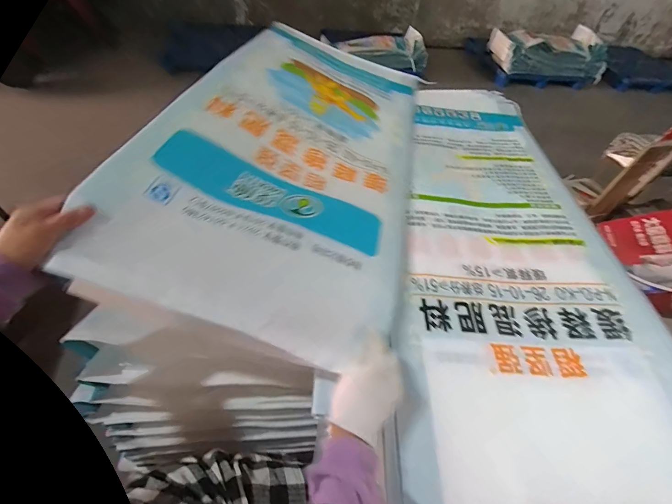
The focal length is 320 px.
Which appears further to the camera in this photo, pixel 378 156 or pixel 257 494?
pixel 378 156

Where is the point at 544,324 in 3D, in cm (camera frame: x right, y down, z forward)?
(34.2, 11.8, 52.4)

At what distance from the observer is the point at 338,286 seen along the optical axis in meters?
0.462

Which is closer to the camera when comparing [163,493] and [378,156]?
[163,493]

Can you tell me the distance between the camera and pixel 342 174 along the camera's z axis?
1.969ft

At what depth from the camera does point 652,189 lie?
1623 millimetres

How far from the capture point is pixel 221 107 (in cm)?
55.0

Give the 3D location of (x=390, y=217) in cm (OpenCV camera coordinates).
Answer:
(10.2, -6.4, 59.3)

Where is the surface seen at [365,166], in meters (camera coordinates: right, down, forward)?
(0.061, -0.177, 0.658)

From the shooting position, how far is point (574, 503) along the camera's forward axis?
37.8 centimetres

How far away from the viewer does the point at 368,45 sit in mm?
2414

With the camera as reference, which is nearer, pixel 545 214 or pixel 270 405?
pixel 270 405

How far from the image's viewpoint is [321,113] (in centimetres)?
69.2

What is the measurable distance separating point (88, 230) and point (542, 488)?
626 millimetres

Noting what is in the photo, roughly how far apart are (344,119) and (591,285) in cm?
57.9

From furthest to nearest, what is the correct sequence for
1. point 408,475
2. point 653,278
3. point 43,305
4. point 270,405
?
point 653,278
point 270,405
point 43,305
point 408,475

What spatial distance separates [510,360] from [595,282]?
0.246 metres

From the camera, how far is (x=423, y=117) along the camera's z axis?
0.859 m

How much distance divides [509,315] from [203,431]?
0.581 meters

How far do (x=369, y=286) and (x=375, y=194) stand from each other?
0.670 ft

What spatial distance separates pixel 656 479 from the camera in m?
0.394

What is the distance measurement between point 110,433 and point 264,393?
28.5cm

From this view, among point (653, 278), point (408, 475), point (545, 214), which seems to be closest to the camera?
point (408, 475)
